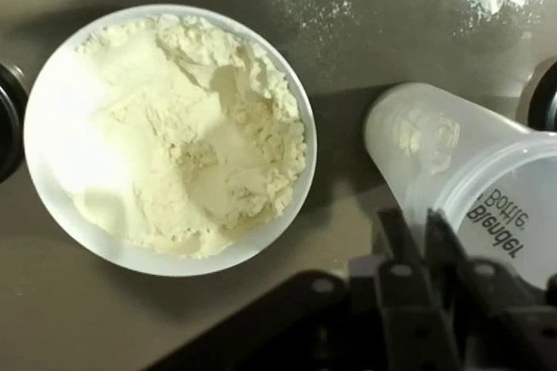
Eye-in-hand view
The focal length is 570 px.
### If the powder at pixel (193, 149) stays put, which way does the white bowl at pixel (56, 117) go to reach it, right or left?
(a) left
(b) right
b

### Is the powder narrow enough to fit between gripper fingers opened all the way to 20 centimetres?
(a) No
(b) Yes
b

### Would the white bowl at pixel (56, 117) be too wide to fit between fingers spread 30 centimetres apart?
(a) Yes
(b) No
b

